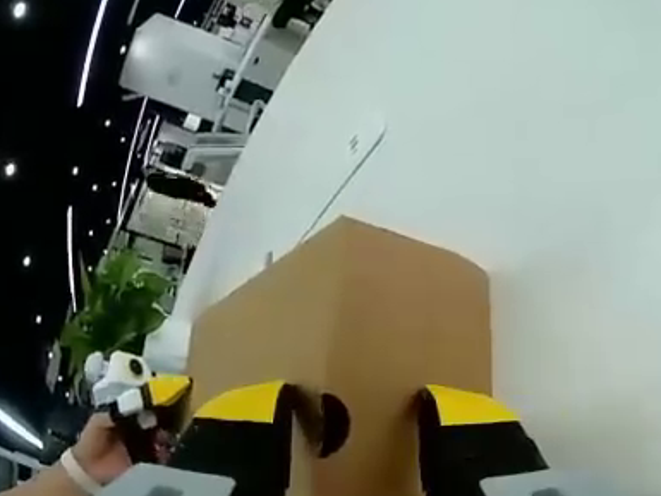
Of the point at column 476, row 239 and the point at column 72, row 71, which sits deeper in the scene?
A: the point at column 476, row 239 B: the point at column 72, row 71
B
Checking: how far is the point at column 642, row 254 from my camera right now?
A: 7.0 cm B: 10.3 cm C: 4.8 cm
B
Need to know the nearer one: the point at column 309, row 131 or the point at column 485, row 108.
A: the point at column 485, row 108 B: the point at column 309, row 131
A
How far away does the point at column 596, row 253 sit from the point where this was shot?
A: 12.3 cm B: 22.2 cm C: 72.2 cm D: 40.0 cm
A
